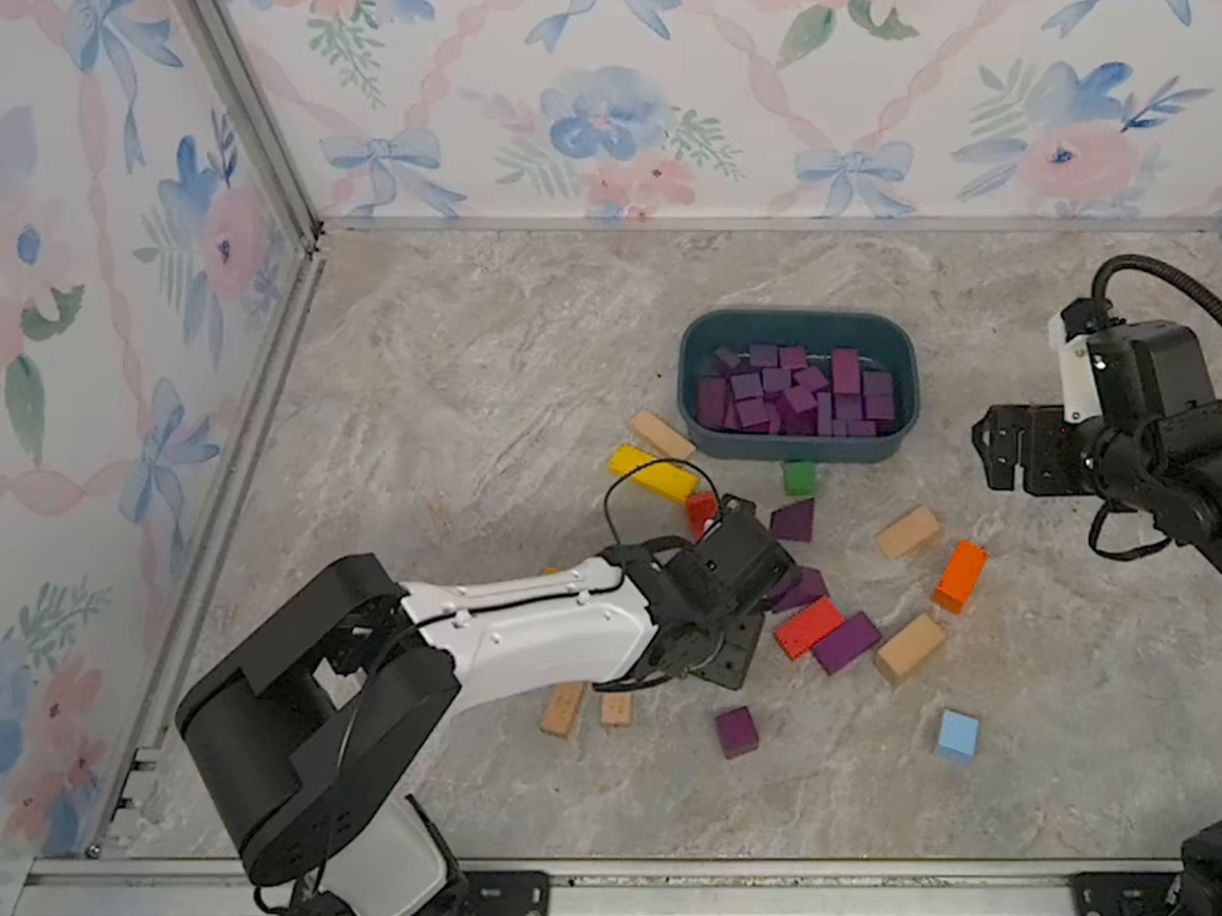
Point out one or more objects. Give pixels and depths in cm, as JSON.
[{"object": "teal plastic storage bin", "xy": [796, 386], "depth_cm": 104.1}, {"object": "red rectangular brick", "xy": [796, 635], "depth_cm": 89.7}, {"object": "natural wood brick", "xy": [920, 528], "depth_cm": 96.5}]
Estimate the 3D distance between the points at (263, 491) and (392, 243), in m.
0.351
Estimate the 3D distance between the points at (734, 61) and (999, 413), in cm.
53.9
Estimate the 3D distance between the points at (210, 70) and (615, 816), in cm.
84.5
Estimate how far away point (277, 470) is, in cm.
102.1
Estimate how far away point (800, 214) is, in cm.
125.9
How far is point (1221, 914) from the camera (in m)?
0.663
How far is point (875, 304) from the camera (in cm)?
115.1
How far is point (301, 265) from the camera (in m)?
1.243
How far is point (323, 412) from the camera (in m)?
1.060
